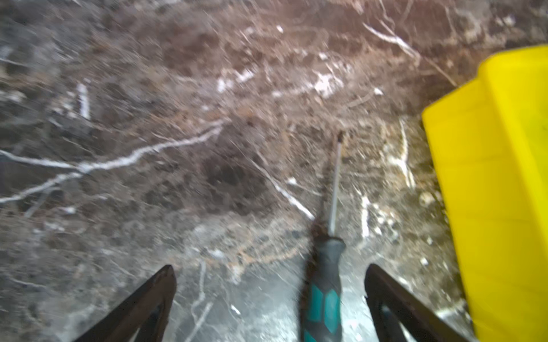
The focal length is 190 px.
Up/down (gripper camera) from the tool axis to the screwdriver at pixel (322, 328) ... Down
Up/down (gripper camera) from the tool axis to the yellow bin at pixel (486, 125) ... Up
side shift to align with the yellow bin at pixel (486, 125) ... Right 165 mm
the screwdriver at pixel (322, 328) left or right of hand ... Right
TCP approach distance the yellow bin at pixel (486, 125) ... 82 mm
approach-axis distance from the gripper tips to the screwdriver at pixel (322, 328) ... 18 mm
